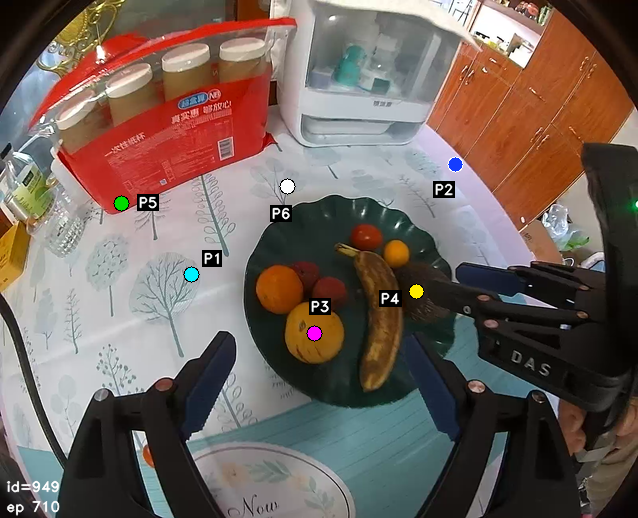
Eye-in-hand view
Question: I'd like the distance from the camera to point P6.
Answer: 32.6 cm

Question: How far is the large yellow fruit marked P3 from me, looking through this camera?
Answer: 19.8 cm

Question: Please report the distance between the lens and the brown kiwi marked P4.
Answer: 23.2 cm

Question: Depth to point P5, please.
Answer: 25.6 cm

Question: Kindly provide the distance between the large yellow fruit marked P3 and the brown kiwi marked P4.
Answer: 11.2 cm

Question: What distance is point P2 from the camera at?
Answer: 42.5 cm

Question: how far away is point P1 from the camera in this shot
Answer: 25.5 cm

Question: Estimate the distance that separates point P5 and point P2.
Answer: 60.7 cm

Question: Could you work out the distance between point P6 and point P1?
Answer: 17.4 cm

